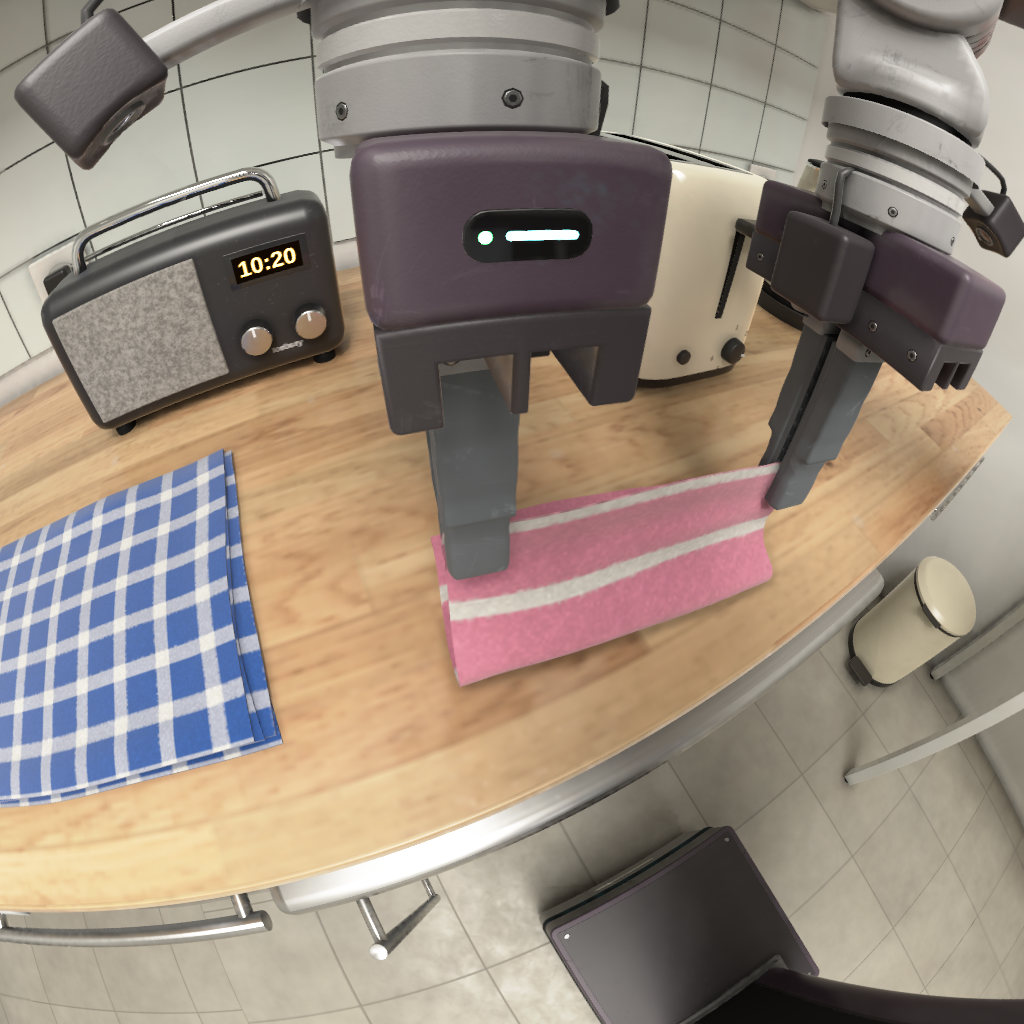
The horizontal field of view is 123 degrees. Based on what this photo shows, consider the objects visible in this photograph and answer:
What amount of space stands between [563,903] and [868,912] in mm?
855

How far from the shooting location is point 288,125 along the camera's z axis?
0.374 metres

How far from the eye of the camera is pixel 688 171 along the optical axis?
0.251m

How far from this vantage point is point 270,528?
282 mm

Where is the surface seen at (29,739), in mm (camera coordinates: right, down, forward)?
(-300, 141, 162)

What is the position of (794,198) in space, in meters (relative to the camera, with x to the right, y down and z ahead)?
(0.120, -0.133, 0.147)

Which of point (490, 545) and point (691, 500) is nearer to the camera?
point (490, 545)

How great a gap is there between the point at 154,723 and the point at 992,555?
170.1 cm

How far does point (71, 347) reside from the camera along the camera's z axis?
0.248m

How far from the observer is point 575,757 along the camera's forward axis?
20.5cm

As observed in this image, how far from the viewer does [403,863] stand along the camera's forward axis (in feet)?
0.705

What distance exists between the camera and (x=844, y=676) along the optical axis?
1126 millimetres

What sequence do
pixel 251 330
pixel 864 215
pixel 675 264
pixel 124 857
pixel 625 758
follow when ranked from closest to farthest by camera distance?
pixel 864 215
pixel 124 857
pixel 625 758
pixel 675 264
pixel 251 330

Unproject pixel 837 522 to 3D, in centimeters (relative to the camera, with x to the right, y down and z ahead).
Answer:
(24.7, 0.8, 30.5)

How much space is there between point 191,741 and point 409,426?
0.732 feet

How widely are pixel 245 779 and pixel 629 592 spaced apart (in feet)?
0.715

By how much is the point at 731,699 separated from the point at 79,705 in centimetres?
42.0

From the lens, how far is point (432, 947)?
707mm

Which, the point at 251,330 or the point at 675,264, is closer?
the point at 675,264

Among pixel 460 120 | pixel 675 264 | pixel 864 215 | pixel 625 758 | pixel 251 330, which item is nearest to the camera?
pixel 460 120

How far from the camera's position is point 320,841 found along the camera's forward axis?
0.558 feet

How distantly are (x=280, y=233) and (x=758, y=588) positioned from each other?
416mm

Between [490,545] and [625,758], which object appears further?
[625,758]
